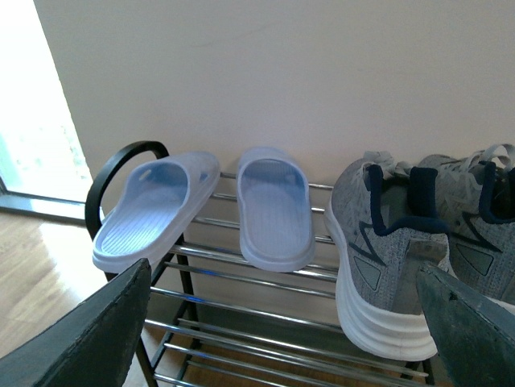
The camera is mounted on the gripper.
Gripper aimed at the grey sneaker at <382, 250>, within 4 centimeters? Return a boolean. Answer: False
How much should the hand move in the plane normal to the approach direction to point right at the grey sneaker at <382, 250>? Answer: Right 7.9 centimeters, down 7.5 centimeters
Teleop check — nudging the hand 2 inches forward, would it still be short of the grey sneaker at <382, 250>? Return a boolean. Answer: True
